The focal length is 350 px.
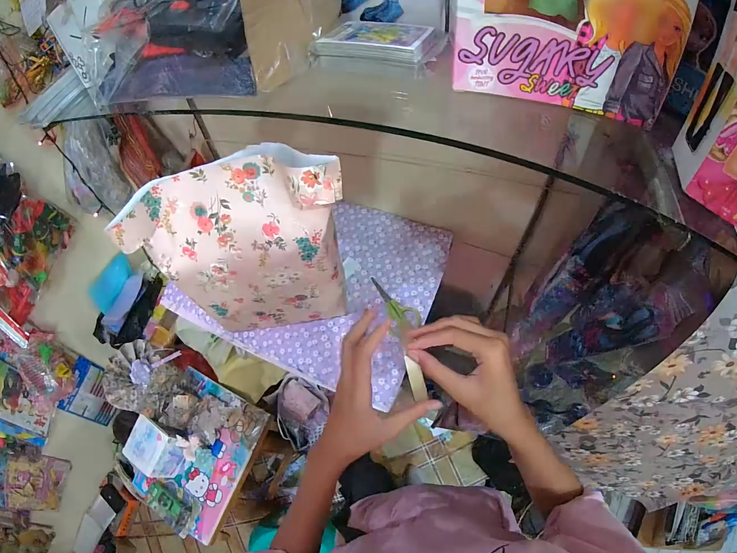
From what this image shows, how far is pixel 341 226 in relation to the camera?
639 mm

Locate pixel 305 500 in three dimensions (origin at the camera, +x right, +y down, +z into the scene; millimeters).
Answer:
(-70, 245, 318)

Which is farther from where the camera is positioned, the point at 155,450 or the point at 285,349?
the point at 155,450

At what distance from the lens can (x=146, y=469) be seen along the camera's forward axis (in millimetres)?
734

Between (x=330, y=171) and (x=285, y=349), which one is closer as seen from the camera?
(x=330, y=171)

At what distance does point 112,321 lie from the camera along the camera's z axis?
1.05m

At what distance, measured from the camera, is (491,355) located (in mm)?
270

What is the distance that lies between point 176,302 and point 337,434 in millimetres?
473

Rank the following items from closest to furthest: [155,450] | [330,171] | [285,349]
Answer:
[330,171] < [285,349] < [155,450]

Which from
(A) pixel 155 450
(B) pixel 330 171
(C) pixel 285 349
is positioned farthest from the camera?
(A) pixel 155 450

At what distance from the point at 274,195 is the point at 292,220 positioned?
0.110 feet

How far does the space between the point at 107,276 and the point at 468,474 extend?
5.521 ft

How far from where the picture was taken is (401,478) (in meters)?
1.25

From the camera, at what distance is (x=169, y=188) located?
32.4cm

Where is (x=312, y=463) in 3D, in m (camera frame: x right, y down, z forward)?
(-0.059, 0.196, 0.323)

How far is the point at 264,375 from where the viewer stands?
112.3cm

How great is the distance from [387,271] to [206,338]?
756 millimetres

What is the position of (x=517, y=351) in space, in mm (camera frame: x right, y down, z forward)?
(304, 150, 645)

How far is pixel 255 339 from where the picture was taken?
0.56m

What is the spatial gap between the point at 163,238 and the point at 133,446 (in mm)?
804

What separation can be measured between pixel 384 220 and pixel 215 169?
36.3 centimetres

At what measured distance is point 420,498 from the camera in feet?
1.42
